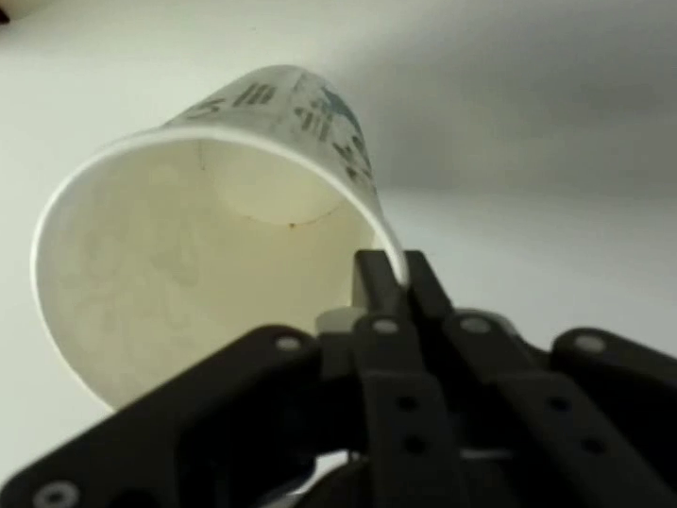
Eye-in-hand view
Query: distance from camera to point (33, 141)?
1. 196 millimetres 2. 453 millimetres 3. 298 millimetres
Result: 3
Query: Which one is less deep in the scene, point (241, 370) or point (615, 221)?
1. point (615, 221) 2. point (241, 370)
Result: 2
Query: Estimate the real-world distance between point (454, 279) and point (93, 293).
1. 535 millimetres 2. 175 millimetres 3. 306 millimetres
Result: 2
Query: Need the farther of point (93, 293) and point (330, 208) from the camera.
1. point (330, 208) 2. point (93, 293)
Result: 1
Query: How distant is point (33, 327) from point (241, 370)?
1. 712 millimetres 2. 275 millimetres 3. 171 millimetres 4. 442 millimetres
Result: 2
